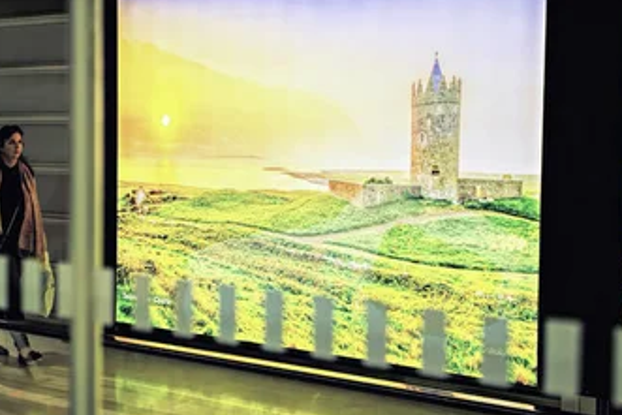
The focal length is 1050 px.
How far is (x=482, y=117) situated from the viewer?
6.19 meters

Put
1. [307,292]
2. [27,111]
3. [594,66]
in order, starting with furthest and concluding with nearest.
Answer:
[27,111] → [307,292] → [594,66]

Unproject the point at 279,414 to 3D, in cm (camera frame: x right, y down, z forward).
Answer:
(-20, 126, 637)

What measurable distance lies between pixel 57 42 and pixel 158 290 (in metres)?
2.11

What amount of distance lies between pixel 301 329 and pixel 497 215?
1.65m

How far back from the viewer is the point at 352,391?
22.3 ft

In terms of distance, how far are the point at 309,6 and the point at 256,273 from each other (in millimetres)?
1844

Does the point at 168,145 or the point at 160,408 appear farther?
the point at 168,145

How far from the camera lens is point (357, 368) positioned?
6720 millimetres

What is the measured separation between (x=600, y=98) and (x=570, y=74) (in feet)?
0.77

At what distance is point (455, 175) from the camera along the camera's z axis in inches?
247

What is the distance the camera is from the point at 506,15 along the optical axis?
6.11m

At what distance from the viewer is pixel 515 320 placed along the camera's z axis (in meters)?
6.02

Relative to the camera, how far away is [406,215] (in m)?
6.49

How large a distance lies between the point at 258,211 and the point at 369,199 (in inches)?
36.3

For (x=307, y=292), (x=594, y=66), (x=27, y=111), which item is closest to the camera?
(x=594, y=66)

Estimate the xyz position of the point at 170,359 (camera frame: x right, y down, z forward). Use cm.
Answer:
(-104, 112, 767)

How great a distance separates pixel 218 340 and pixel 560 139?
2.91 m

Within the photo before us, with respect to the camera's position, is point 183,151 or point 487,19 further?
point 183,151

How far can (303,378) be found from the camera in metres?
7.02

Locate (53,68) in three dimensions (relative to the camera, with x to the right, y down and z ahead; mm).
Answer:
(-1997, -1078, 8101)

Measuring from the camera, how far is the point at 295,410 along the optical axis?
6438mm

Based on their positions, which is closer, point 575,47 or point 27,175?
point 575,47
